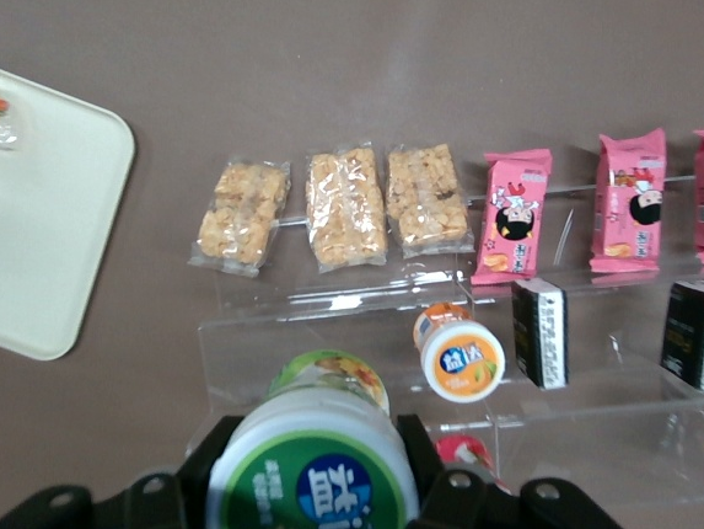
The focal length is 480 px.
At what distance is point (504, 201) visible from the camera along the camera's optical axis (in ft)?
1.334

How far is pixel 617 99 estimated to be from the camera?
46.0 cm

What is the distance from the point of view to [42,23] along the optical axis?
464mm

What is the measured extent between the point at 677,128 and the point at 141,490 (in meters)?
0.544

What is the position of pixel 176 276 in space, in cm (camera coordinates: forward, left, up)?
(48.7, 18.1, -1.2)

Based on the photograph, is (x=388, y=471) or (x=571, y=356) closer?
(x=388, y=471)

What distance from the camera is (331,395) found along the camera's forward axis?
0.426 ft

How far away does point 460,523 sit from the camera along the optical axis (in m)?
0.087

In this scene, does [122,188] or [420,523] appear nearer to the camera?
[420,523]

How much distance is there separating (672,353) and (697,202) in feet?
0.495

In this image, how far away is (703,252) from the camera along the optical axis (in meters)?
0.419

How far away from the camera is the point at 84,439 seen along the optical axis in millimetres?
507

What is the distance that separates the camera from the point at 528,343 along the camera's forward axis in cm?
35.5

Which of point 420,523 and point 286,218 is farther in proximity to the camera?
point 286,218

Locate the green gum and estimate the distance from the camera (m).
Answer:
(312, 485), 0.116 m

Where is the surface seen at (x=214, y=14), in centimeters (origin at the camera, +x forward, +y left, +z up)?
(46.0, 13.4, 24.3)

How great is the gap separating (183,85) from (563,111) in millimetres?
375

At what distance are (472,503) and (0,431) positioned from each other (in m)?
0.593
